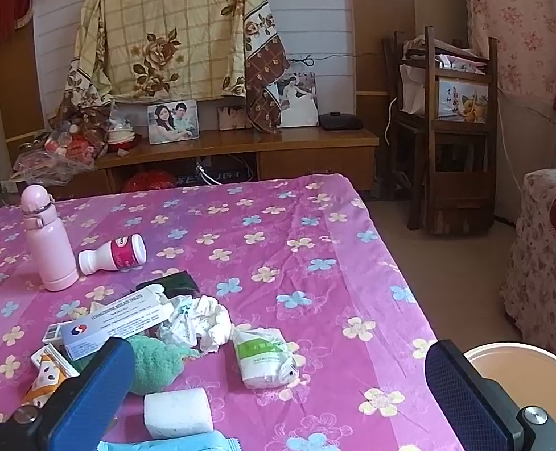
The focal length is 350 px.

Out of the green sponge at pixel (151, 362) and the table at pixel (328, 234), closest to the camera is the green sponge.
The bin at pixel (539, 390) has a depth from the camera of 389 millimeters.
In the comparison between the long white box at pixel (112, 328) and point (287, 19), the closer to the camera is the long white box at pixel (112, 328).
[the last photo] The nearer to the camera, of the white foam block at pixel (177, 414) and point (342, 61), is the white foam block at pixel (177, 414).
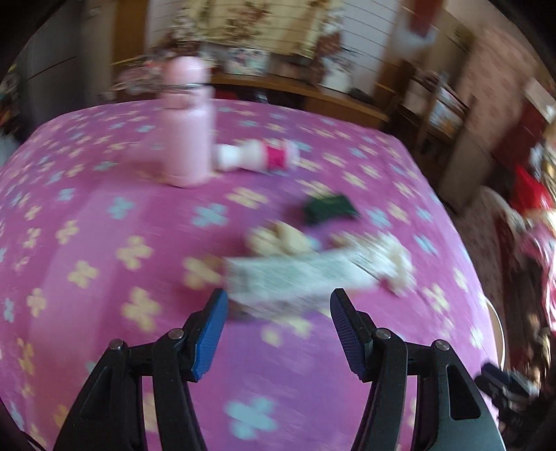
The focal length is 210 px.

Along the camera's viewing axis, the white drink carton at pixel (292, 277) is 153 millimeters out.
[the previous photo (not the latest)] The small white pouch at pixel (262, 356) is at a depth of 329 millimeters.
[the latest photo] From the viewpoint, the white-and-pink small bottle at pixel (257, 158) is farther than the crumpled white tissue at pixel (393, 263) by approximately 58 millimeters.
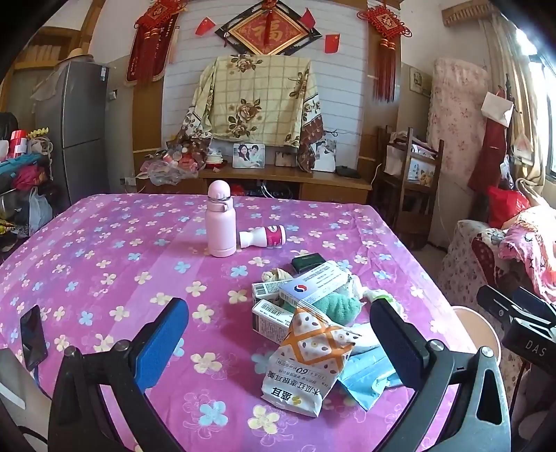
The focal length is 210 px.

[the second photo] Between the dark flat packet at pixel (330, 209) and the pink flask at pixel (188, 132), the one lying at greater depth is the dark flat packet.
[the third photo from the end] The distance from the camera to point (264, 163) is 1526 millimeters.
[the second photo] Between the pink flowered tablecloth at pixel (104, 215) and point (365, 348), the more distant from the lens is the pink flowered tablecloth at pixel (104, 215).
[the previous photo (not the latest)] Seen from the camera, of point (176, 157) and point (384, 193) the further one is point (384, 193).
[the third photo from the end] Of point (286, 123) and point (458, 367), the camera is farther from point (286, 123).
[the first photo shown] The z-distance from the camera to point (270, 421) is 280 millimeters.
